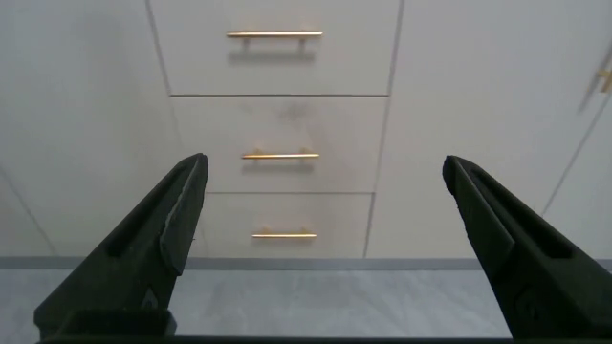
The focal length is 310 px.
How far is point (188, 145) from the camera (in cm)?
65.9
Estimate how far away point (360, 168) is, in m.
0.706
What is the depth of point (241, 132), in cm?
64.3
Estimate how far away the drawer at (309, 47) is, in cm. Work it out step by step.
Real size: about 40.6 cm
Edge pixels: (161, 47), (392, 47)
Apparent size = 392 - 161 = 231 px
Depth = focal length * real size / apparent size = 310 * 40.6 / 231 = 54.5 cm
